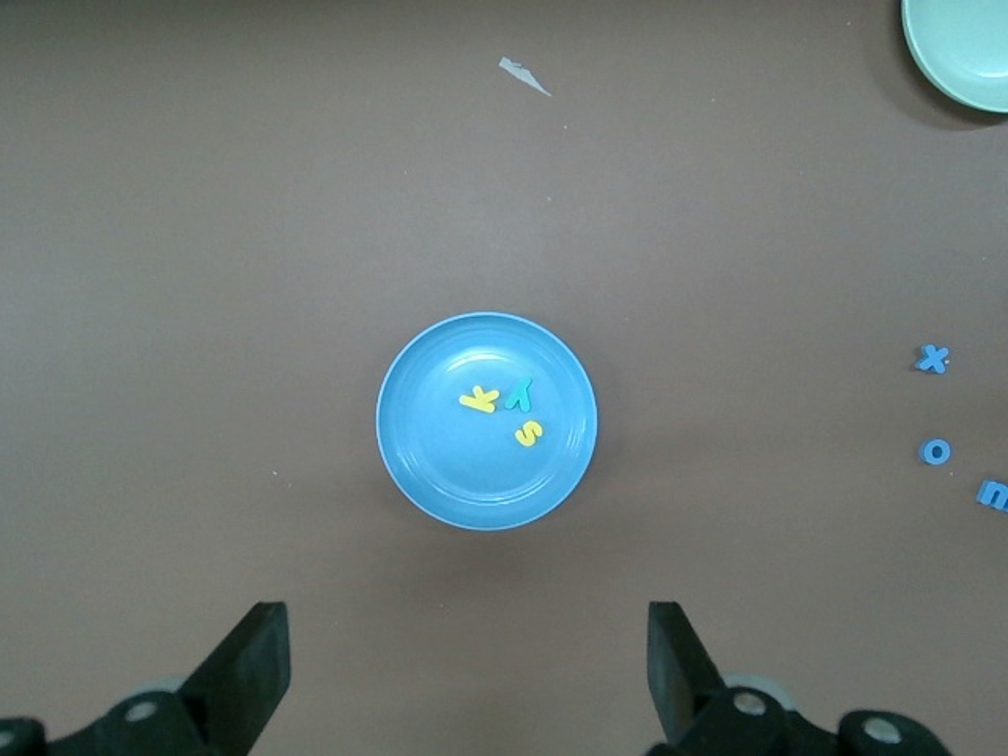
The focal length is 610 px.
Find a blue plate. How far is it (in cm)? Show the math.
Position in the image: (489, 460)
Edges: (377, 421), (596, 421)
Apparent size = 596 - 377 = 219 px
Actual size: about 19.6 cm
Depth = focal length * actual size / apparent size = 610 * 19.6 / 219 = 54.6 cm
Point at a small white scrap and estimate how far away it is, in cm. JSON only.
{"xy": [512, 66], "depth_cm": 54.2}
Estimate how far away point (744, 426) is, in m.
0.573
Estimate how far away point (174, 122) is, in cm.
54.3
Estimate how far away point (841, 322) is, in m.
0.565
